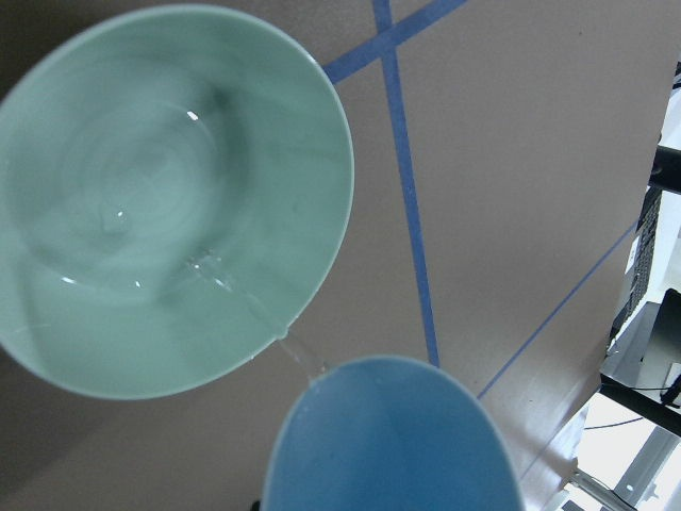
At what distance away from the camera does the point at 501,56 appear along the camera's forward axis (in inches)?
11.52

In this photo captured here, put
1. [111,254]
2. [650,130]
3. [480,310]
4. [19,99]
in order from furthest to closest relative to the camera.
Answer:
[650,130] → [480,310] → [111,254] → [19,99]

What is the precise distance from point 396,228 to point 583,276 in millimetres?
389

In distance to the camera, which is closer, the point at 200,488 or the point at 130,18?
the point at 130,18

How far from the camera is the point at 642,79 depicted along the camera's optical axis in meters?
0.457

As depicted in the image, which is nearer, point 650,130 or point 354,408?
point 354,408

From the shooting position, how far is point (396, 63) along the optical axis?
0.235 meters

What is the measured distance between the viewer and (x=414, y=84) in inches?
9.84

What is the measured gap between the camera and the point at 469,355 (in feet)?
1.463

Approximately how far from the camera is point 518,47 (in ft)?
0.986

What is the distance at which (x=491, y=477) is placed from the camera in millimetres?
154

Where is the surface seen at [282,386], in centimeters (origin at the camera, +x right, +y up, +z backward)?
(-3.3, -7.6, -27.9)

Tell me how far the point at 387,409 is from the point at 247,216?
9.3cm

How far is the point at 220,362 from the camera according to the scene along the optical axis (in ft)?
0.570

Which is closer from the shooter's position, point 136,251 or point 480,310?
point 136,251

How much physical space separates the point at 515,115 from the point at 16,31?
0.287 meters

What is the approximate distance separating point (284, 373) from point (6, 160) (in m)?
0.175

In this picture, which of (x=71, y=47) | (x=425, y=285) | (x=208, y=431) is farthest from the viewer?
(x=425, y=285)

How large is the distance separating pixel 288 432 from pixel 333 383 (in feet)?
0.064

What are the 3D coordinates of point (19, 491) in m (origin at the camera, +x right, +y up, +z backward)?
(-0.126, -0.093, -0.191)

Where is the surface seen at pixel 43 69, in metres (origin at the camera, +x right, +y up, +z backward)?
(-0.068, 0.042, -0.112)

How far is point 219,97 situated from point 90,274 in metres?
0.075

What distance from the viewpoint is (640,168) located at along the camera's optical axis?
560 mm
